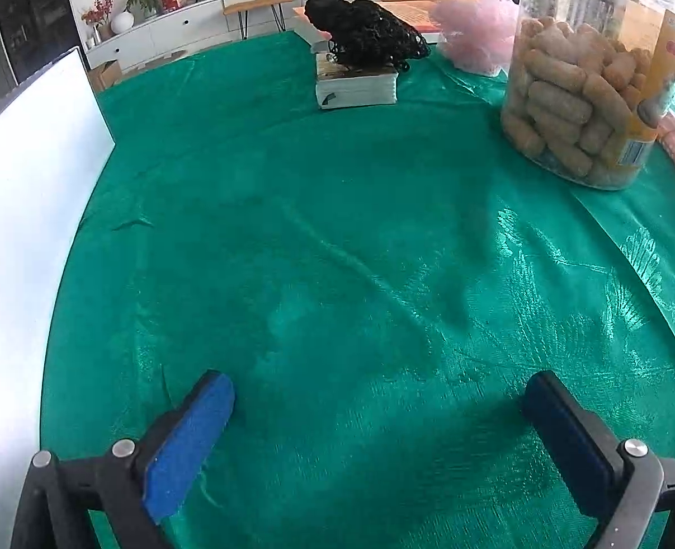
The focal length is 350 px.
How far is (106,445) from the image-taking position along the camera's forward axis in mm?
105

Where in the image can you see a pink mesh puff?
(476, 30)

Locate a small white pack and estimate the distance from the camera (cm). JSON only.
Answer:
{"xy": [358, 86], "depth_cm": 21.5}

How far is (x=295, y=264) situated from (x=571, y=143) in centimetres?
16.7

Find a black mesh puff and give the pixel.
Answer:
(367, 32)

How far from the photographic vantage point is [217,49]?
374mm

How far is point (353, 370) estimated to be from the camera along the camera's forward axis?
0.119 metres

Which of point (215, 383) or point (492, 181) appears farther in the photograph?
point (492, 181)

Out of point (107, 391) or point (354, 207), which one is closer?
point (107, 391)

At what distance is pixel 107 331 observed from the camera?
13.7 cm

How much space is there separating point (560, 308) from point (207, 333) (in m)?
0.147

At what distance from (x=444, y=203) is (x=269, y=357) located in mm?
109

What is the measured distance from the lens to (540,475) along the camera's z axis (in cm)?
8.7

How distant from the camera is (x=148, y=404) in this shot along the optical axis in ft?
0.378

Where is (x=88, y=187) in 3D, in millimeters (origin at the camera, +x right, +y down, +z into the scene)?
(-187, -64, 202)

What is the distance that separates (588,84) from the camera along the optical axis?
12.2 cm

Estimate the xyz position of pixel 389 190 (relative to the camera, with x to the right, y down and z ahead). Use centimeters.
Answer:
(2.6, -4.3, 17.1)

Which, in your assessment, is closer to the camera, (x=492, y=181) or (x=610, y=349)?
(x=610, y=349)

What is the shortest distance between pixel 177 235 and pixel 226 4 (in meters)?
2.714

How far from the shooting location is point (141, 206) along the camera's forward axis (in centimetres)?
18.7
